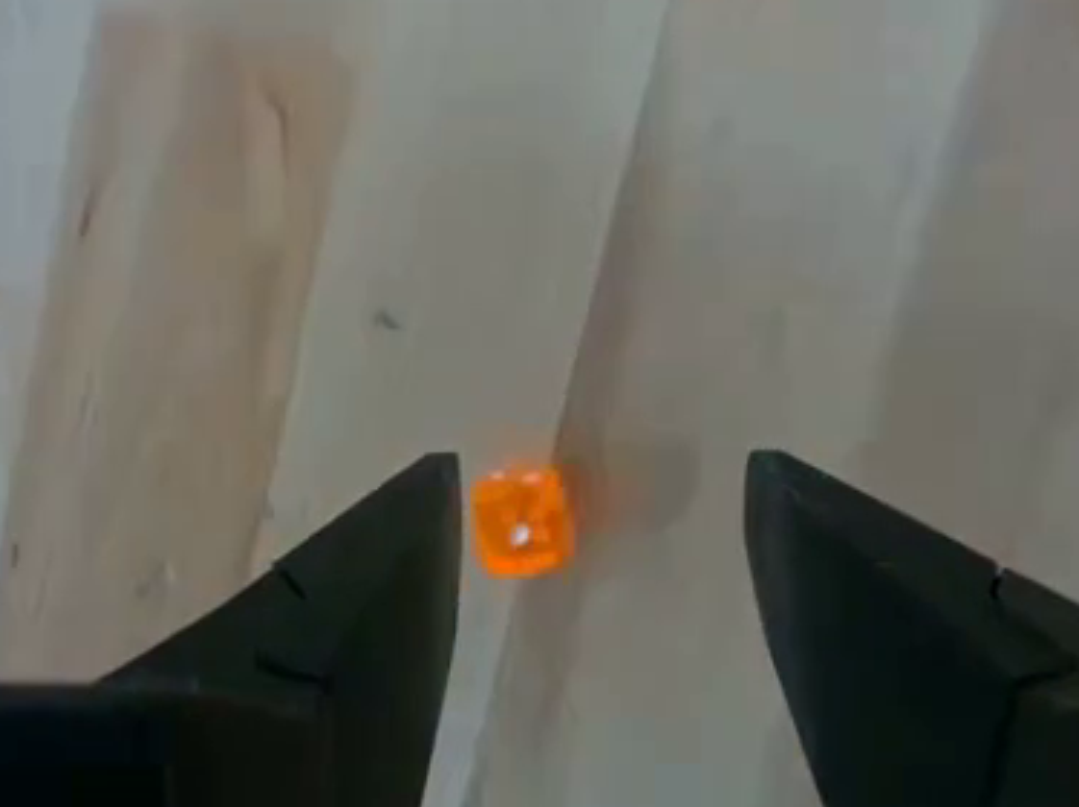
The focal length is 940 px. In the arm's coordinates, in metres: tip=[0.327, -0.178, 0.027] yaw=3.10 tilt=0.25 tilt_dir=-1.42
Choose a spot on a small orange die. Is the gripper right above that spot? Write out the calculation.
Small orange die: pixel (520, 497)
Going straight down, the gripper lands at: (601, 418)
Error right in the image ≈ -0.013 m
Error up in the image ≈ -0.011 m
Image right, in the arm's axes = (cos(yaw), sin(yaw)) = (cos(3.10), sin(3.10)) = (-0.999, 0.042)
Image up, in the arm's axes = (-sin(yaw), cos(yaw)) = (-0.042, -0.999)
Move = error right × image right + error up × image up = -0.013 × (-0.999, 0.042) + (-0.011) × (-0.042, -0.999) = (0.013, 0.010) m
New position = tip + move = (0.327, -0.178) + (0.013, 0.010) = (0.340, -0.168) m
Length of the move = √(0.013² + 0.010²) = 0.016 m
Lined up (within 0.02 m)? 0.016 < 0.02, so yes
